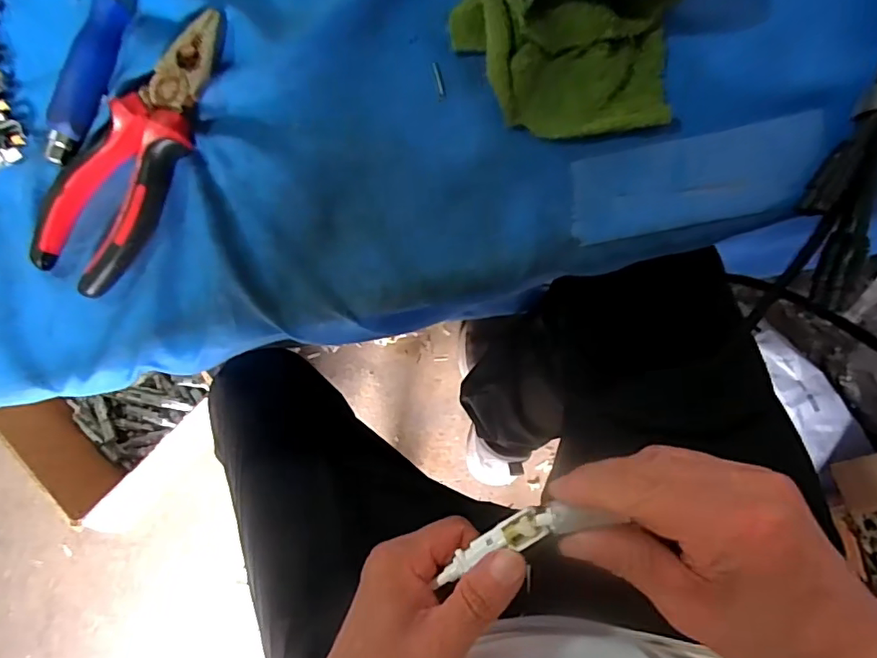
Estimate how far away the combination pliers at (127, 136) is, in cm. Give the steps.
Edge pixels: (212, 9), (49, 270)
Real span across the line of sight ≈ 16.3 cm
Apparent span = √((212 - 49)² + (270 - 9)²) = 308 px
Focal length ≈ 550 px
Depth = focal length · real span / apparent span = 550 · 16.3 / 308 = 29.1 cm
